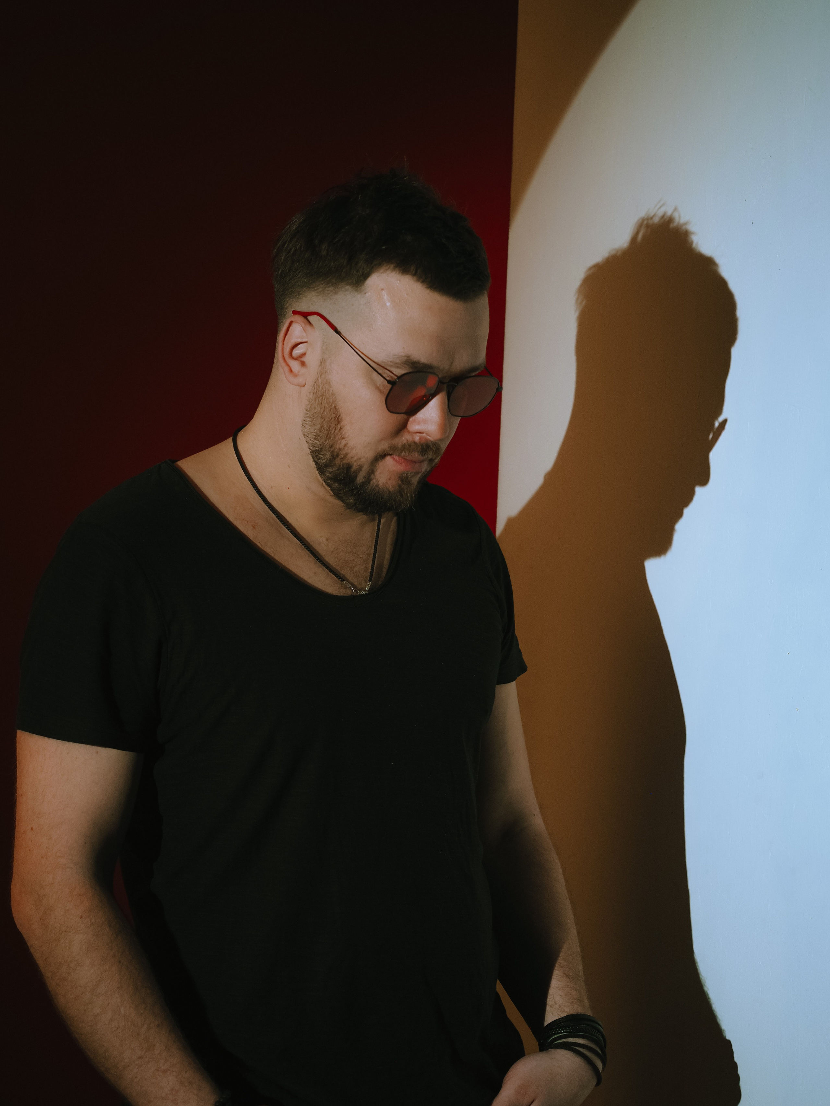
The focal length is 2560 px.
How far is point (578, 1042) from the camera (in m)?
2.208
